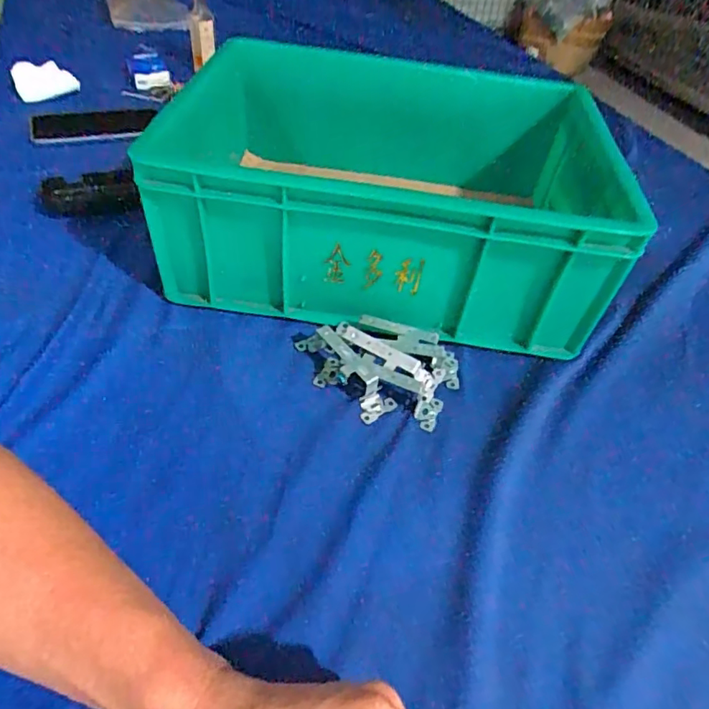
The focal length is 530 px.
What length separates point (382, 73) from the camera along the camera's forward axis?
555mm

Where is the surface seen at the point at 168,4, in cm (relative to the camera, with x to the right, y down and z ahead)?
(-28.3, -53.1, 80.2)

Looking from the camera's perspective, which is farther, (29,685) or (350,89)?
(350,89)

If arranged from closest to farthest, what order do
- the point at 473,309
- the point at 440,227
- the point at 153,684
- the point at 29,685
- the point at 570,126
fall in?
the point at 153,684
the point at 29,685
the point at 440,227
the point at 473,309
the point at 570,126

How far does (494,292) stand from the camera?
1.474 feet

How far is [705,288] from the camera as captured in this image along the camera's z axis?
1.907 feet

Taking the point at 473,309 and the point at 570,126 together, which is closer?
the point at 473,309

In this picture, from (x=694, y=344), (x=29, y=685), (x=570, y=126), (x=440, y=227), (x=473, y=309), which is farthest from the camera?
(x=570, y=126)

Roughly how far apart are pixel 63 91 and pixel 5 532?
68.3 cm

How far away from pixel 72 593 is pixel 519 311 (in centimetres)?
37.8

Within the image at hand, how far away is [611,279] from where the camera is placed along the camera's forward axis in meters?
0.425

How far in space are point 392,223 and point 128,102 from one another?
0.625 m

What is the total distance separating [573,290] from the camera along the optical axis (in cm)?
43.5

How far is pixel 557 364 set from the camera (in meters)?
0.481

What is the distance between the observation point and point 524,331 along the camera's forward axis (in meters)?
0.472

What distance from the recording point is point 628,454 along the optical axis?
41.9cm

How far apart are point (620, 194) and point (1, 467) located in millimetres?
483

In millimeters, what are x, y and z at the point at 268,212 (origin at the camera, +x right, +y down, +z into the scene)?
(-67, -110, 410)

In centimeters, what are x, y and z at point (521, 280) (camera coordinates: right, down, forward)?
(13.7, -6.1, 43.5)

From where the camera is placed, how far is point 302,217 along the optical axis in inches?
16.16

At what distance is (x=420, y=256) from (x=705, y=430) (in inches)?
11.13

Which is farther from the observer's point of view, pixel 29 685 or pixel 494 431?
pixel 494 431

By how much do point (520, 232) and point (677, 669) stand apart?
29.9cm
